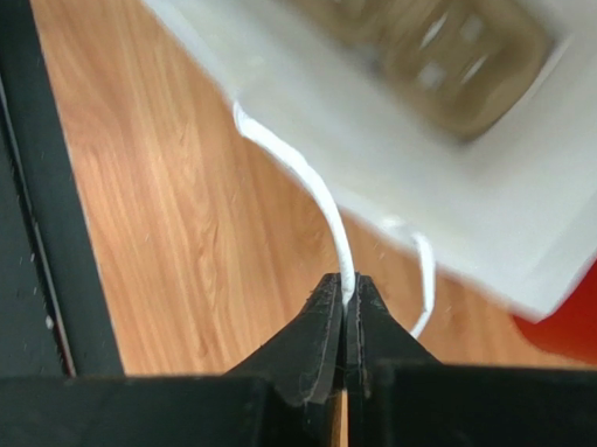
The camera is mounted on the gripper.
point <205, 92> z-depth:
15.9 inches.
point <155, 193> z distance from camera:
15.5 inches.
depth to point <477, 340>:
16.4 inches.
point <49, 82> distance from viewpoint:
15.5 inches.
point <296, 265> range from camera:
15.8 inches.
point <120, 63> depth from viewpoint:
15.7 inches.
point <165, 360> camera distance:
15.1 inches.
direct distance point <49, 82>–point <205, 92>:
4.5 inches.
